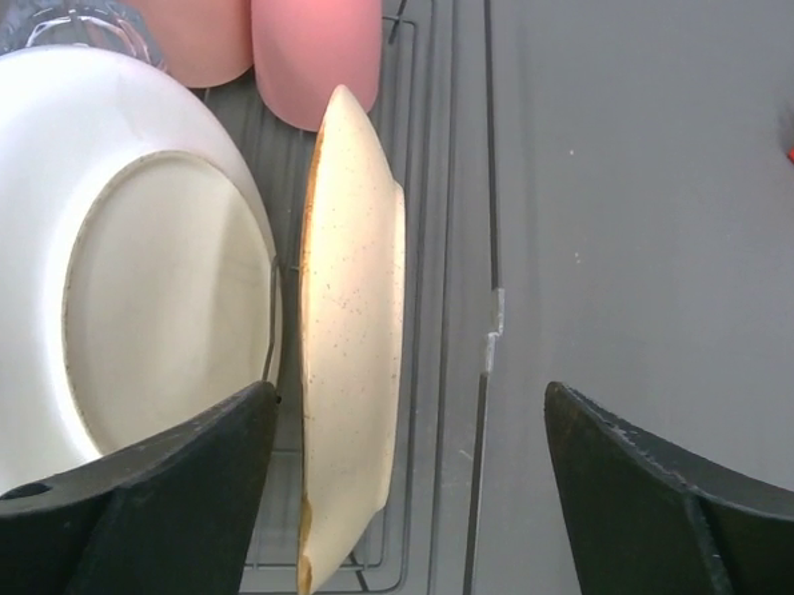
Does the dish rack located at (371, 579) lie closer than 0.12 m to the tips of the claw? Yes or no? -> No
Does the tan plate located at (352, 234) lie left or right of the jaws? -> Pretty sure it's left.
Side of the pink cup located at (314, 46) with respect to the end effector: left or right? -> Pretty sure it's left.
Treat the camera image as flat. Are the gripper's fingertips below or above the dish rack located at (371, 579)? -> The gripper's fingertips appear above the dish rack located at (371, 579) in the camera image.
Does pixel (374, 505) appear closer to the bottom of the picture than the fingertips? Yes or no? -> Yes.
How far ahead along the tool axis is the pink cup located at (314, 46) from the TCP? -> Roughly 205 mm ahead of the tips.
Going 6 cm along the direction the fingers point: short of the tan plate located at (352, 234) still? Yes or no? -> No
